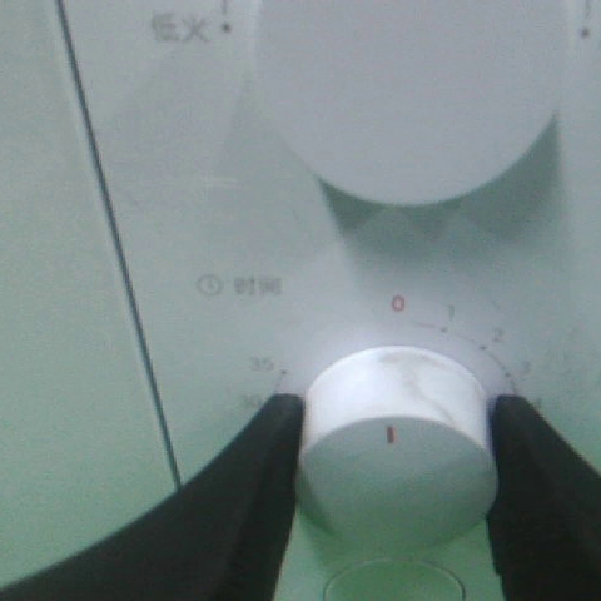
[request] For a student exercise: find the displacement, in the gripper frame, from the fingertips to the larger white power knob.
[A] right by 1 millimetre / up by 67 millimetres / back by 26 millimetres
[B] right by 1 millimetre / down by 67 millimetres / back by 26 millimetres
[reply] A
